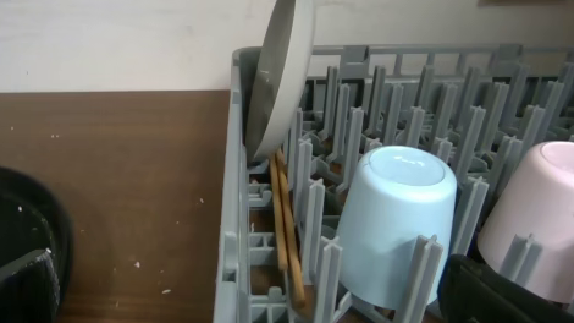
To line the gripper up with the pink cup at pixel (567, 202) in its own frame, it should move 18.8 centimeters right and 6.3 centimeters down.
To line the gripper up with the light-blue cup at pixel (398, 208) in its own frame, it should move 8.8 centimeters right and 6.3 centimeters down.
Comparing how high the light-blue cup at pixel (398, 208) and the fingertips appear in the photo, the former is higher.
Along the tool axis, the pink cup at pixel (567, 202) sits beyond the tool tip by 11.9 centimeters.
